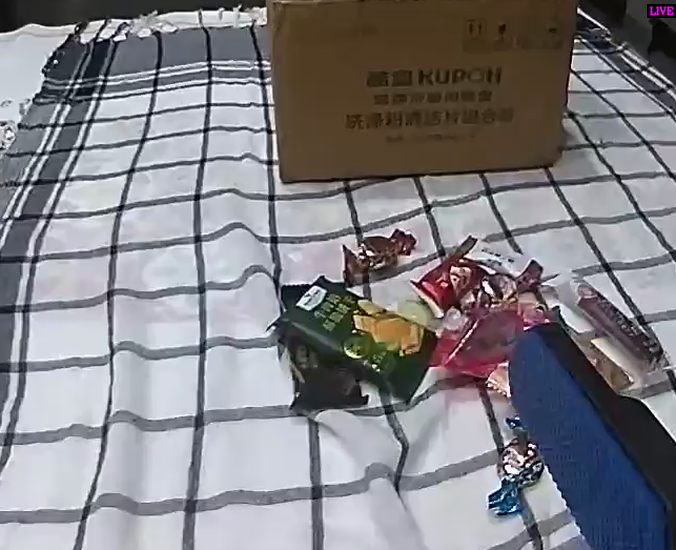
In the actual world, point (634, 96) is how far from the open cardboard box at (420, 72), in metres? 0.318
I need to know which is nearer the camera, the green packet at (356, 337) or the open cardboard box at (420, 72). green packet
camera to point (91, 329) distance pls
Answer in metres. 0.384
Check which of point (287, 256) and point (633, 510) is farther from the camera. point (287, 256)
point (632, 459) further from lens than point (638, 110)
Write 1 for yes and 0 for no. 0
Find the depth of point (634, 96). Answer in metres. 0.625
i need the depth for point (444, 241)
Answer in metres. 0.455
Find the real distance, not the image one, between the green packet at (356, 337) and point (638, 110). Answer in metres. 0.423
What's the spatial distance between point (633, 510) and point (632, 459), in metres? 0.007
